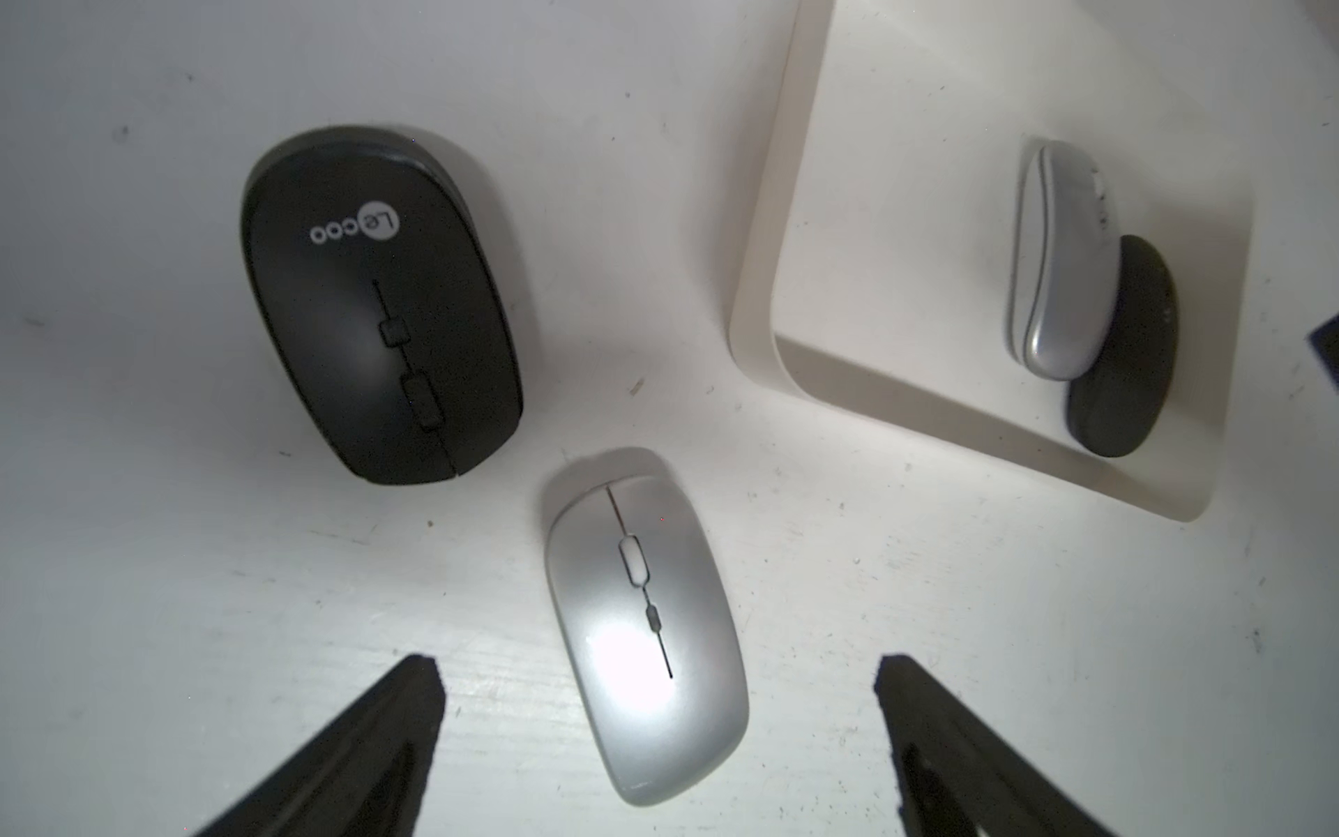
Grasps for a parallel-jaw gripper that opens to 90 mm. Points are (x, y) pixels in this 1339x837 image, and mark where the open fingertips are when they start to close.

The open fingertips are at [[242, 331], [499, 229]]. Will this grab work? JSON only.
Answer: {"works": true}

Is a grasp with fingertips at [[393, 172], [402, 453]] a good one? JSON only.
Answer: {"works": false, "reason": "too_narrow"}

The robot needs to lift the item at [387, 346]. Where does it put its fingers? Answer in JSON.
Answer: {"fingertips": [[246, 357], [526, 277]]}

